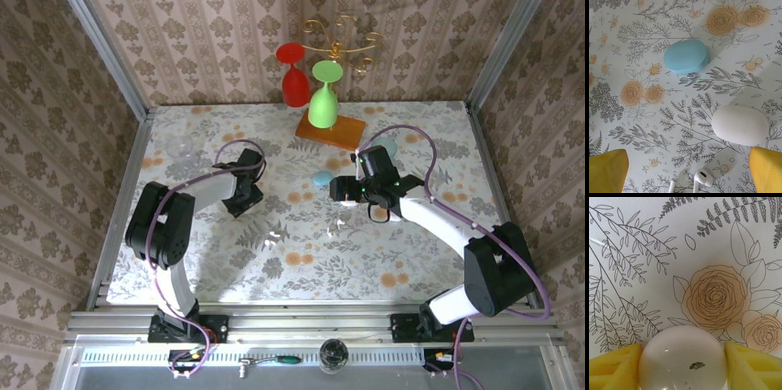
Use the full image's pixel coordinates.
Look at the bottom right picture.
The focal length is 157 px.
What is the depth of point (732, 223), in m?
0.087
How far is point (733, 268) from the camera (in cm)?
9.1
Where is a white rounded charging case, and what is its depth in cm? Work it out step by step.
Pixel: (683, 360)
Edge pixels: (640, 357), (725, 357)
Size in the image = 725 - 640 = 85 px
True size ≈ 4.5 cm
Distance from the camera = focal length * true size / size in the image = 157 * 4.5 / 85 = 8.3 cm
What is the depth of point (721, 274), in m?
0.091
